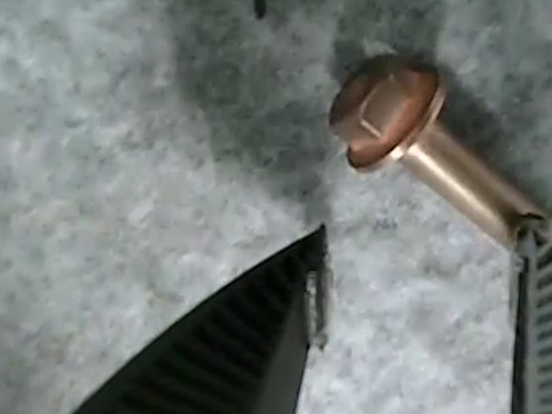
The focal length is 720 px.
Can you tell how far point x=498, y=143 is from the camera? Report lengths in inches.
Approx. 4.7 in
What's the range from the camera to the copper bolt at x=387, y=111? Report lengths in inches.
Approx. 4.3 in
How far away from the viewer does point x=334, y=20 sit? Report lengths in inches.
Approx. 4.4 in
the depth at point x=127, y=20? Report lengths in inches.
Approx. 4.5 in
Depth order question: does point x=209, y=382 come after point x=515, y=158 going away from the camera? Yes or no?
No
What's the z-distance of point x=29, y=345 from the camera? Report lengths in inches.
Approx. 5.3 in
